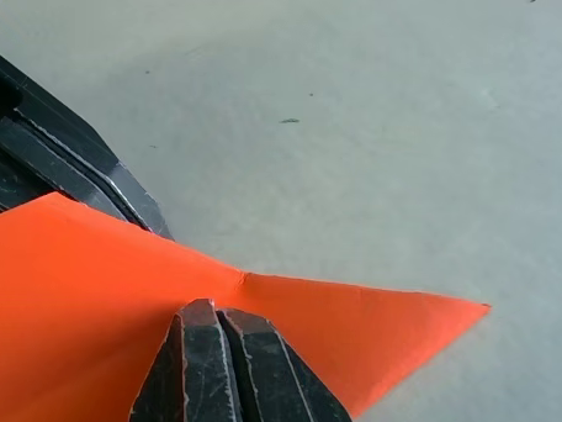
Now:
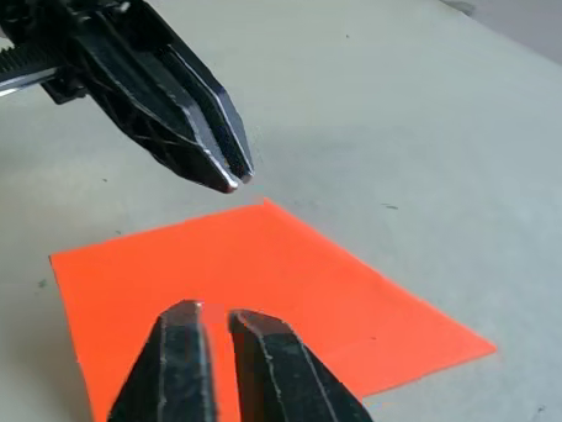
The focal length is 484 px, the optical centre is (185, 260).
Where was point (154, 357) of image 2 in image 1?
on the gripper
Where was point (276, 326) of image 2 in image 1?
on the gripper
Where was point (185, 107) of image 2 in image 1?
moved
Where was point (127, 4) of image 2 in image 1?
moved
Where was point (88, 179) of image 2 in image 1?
out of view
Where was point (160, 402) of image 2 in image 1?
on the gripper
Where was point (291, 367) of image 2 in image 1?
on the gripper
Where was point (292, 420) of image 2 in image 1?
on the gripper
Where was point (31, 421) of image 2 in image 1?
out of view
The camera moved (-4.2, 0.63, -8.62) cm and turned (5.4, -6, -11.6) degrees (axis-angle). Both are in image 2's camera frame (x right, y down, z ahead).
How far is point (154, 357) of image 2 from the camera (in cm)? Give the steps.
Same point in image 1: it moves with the camera, so can't triangulate
Depth by eye ~ 7.3 cm
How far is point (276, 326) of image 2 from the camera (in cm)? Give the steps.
Same point in image 1: it moves with the camera, so can't triangulate
Depth by eye ~ 8.3 cm
